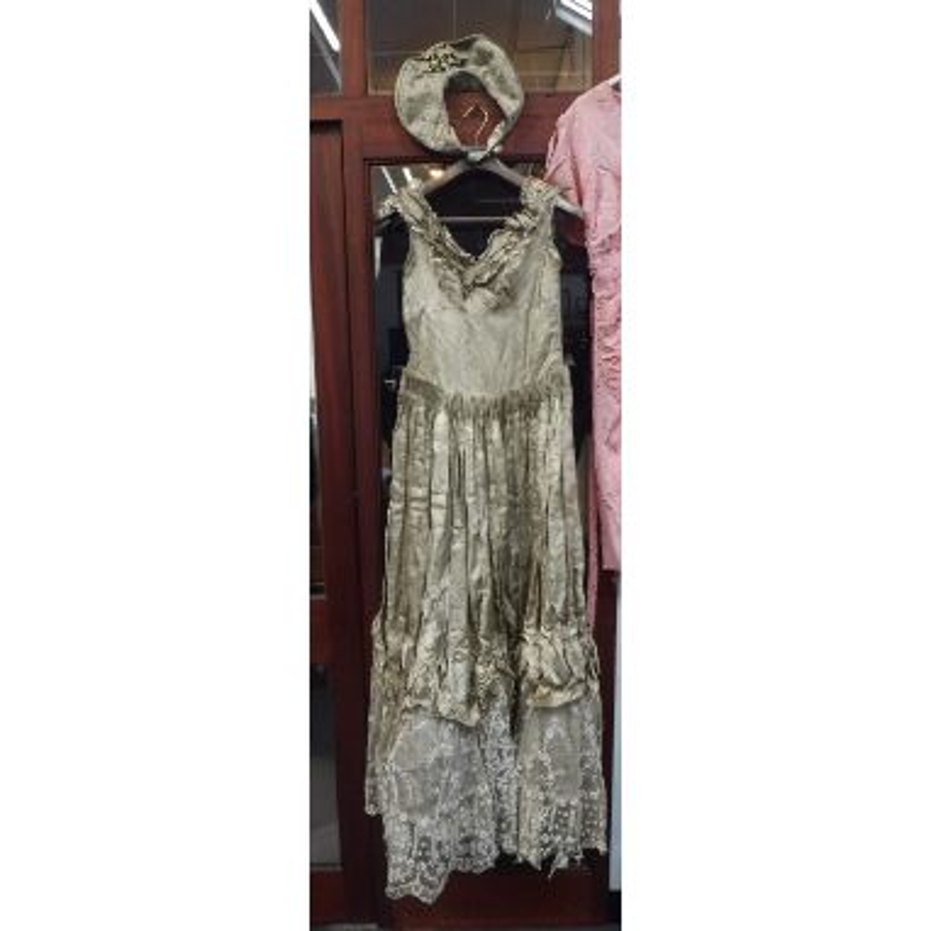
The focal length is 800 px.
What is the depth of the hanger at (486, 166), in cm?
115.8
